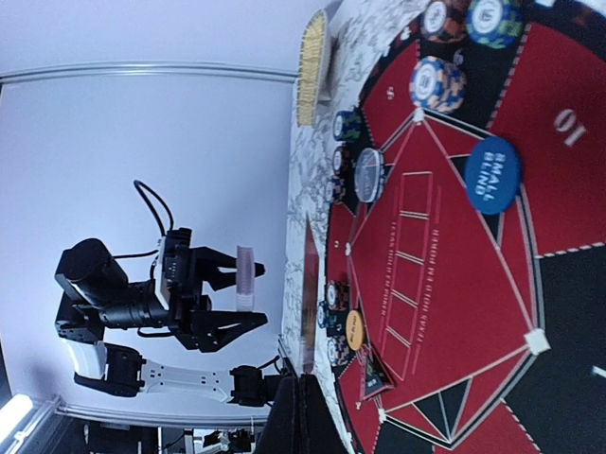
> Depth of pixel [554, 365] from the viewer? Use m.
approx. 0.119 m
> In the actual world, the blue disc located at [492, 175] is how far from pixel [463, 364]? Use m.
approx. 0.127 m
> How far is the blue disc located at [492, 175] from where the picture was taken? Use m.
approx. 0.173 m
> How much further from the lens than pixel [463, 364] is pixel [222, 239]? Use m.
approx. 0.658 m
